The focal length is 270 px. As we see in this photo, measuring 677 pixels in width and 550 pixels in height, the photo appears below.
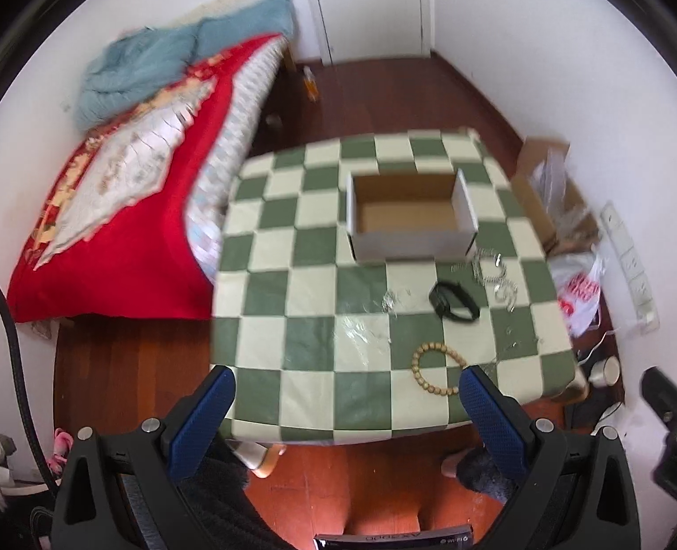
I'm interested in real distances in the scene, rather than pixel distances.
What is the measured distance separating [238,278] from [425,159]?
1.369 ft

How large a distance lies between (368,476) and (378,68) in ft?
7.855

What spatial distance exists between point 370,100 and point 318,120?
1.167ft

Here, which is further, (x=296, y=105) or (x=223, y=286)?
(x=296, y=105)

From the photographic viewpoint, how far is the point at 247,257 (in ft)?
1.472

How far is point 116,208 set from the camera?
52.2 cm

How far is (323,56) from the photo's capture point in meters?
1.721

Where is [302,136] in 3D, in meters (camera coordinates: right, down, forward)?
(-0.188, -0.727, 1.286)

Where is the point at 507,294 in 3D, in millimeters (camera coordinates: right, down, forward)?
(252, 26, 351)

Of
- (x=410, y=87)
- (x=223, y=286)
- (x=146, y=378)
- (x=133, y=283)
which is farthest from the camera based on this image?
(x=410, y=87)

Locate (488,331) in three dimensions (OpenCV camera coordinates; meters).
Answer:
(0.209, 0.077, 0.333)

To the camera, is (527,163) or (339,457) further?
(527,163)

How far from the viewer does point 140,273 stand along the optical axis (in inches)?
20.85

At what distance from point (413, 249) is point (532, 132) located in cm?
111.8

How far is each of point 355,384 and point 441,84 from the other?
1.928m

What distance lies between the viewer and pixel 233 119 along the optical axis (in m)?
0.683

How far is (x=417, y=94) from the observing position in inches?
53.93

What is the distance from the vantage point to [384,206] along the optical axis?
448mm

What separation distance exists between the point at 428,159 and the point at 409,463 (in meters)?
0.763

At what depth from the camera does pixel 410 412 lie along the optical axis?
1.001 ft

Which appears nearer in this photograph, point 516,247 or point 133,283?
point 516,247

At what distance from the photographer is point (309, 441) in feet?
1.022

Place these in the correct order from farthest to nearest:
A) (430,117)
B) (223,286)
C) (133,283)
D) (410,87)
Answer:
(410,87), (430,117), (133,283), (223,286)
